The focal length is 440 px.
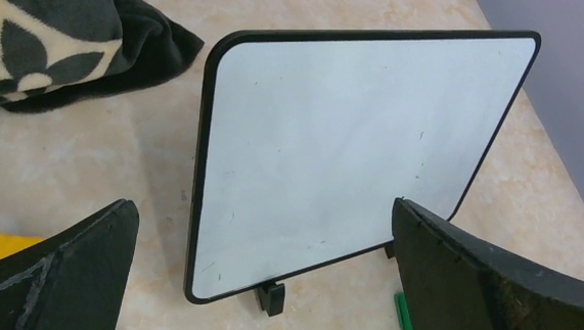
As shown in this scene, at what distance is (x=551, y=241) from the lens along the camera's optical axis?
60.9 centimetres

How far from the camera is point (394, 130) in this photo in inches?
13.21

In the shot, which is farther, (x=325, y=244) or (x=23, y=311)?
(x=325, y=244)

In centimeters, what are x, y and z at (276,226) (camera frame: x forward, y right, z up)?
(32.6, -1.2, -4.5)

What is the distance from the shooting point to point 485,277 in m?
0.093

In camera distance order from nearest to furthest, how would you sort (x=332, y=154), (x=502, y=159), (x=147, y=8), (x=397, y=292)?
(x=332, y=154), (x=147, y=8), (x=397, y=292), (x=502, y=159)

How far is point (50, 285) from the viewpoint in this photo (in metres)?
0.087

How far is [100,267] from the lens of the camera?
11.4cm

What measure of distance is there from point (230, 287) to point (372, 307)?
0.161 metres

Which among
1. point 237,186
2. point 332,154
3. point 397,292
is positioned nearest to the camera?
point 237,186

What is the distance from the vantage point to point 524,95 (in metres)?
0.729

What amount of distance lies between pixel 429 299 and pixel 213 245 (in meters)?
0.206

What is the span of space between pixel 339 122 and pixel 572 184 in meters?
0.556

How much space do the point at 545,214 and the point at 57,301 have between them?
667 millimetres

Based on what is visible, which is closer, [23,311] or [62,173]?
[23,311]

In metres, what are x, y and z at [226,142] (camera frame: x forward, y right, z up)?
(0.257, -0.039, 0.013)

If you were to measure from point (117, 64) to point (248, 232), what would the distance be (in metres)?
0.187

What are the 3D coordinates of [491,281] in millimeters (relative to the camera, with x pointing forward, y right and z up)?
(91, 40, -23)

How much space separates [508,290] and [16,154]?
0.352m

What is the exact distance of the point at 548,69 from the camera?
765 mm

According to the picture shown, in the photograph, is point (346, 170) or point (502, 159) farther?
point (502, 159)

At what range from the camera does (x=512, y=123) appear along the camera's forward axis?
678 millimetres

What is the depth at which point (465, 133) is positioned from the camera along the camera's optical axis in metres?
0.393
